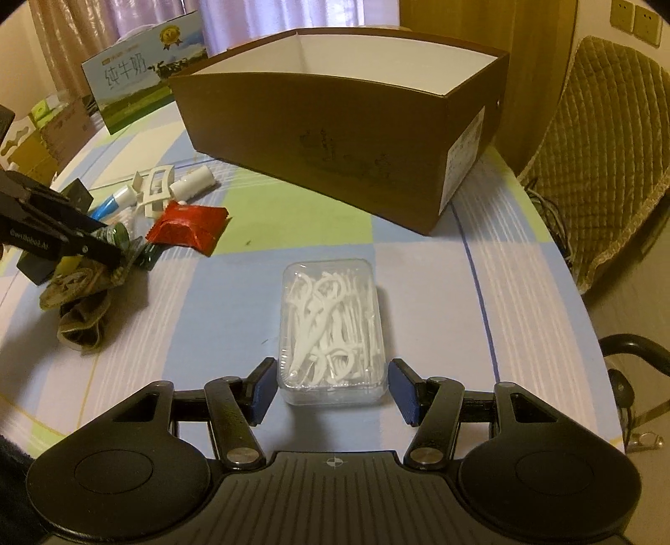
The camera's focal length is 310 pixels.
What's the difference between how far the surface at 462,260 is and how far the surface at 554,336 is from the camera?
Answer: 0.047 m
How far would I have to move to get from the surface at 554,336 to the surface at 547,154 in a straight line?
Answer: 0.764 m
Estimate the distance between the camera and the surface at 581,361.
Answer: 0.165 m
